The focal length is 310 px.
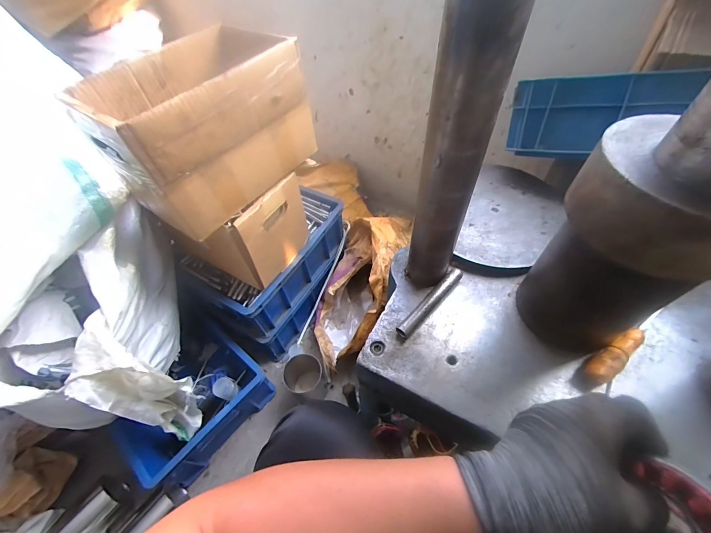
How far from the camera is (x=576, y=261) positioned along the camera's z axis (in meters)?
0.347

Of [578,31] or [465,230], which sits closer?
[465,230]

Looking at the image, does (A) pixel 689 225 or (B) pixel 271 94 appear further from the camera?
(B) pixel 271 94

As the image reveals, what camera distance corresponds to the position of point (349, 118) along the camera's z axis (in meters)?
1.026

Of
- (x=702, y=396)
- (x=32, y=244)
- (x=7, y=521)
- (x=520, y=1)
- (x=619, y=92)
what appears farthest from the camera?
(x=7, y=521)

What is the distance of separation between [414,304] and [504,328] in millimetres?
133

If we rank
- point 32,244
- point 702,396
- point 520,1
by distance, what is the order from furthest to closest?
point 32,244 → point 702,396 → point 520,1

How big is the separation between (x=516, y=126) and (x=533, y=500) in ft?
1.831

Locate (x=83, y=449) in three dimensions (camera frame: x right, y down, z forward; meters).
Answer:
(-0.742, 0.501, 0.841)

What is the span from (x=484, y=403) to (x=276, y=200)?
19.00 inches

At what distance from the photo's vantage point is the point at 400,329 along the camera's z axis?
0.433 meters

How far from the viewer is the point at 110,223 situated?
51.2 cm

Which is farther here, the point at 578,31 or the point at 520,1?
the point at 578,31

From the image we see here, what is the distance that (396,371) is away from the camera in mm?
416

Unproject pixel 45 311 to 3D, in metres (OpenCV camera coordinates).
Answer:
(-0.497, 0.072, 0.492)

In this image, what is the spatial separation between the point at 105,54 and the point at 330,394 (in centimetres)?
119.9

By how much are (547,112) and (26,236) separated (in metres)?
0.890

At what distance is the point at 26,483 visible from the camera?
0.615 meters

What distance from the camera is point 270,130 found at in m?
0.511

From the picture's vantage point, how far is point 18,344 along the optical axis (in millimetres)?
442

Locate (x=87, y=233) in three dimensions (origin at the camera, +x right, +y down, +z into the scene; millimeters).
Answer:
(-422, -52, 484)

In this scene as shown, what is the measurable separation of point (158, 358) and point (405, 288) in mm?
523

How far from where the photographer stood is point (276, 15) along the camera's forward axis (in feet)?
2.901
